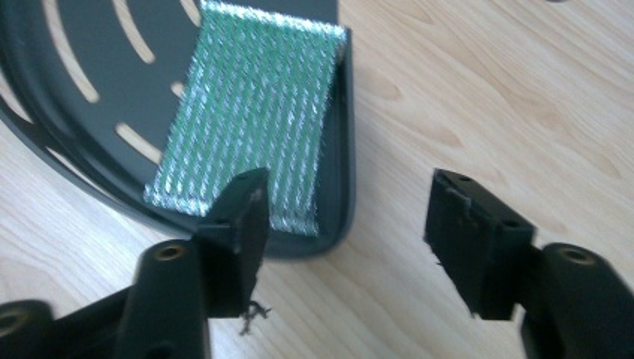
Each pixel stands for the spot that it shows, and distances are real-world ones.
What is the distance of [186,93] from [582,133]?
0.257 m

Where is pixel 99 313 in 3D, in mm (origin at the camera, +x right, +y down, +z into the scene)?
(-42, 26, 63)

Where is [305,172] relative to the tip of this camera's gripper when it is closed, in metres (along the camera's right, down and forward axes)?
(-0.014, -0.010, 0.061)

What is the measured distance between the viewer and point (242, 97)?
0.590 ft

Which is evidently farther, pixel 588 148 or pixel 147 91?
pixel 588 148

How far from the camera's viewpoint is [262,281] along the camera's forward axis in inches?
7.05

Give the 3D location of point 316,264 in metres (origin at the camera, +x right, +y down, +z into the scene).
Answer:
(0.000, 0.048, 0.184)

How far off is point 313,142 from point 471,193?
0.105 meters

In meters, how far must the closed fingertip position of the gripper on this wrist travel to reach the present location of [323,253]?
0.081

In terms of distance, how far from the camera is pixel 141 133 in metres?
0.190

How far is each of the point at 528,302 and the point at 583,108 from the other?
224 millimetres

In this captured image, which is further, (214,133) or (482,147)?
(482,147)

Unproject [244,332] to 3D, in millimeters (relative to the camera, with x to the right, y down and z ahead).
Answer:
(-38, 81, 171)

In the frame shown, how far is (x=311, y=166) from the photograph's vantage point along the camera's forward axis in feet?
0.570

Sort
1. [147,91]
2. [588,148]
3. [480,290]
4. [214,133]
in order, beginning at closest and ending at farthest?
[480,290] → [214,133] → [147,91] → [588,148]

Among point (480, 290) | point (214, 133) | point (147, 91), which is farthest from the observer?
point (147, 91)

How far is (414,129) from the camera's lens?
0.683ft

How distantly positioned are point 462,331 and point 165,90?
22.5cm

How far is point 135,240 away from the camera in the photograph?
17.8 centimetres

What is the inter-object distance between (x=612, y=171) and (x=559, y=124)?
0.045 metres

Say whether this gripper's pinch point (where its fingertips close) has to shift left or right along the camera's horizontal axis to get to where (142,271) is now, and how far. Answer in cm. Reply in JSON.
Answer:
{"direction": "left", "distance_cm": 4.2}

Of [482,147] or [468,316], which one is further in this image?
[482,147]

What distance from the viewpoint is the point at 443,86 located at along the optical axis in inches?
8.57

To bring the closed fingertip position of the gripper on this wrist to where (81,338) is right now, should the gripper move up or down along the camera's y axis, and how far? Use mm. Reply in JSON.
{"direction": "down", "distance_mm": 23}

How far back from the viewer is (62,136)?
7.24 inches

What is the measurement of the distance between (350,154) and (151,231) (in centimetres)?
12.0

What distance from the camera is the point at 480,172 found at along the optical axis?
8.10 inches
